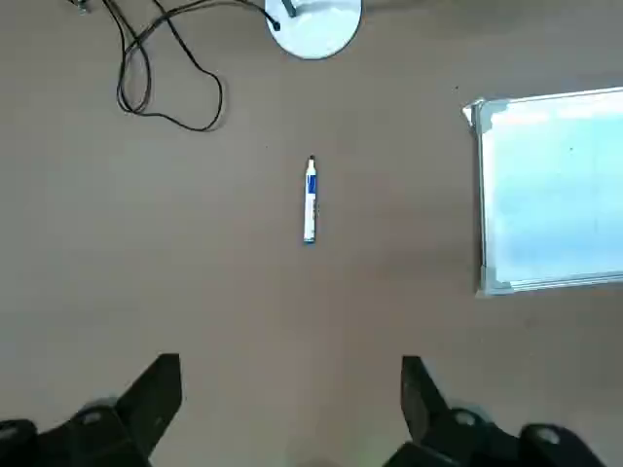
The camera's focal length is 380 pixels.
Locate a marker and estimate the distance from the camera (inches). (311, 200), 23.1 in
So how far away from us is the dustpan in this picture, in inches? I can't spot any dustpan.
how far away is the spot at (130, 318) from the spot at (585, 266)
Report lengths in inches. 29.3 in
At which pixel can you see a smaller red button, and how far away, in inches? This photo doesn't show any smaller red button.
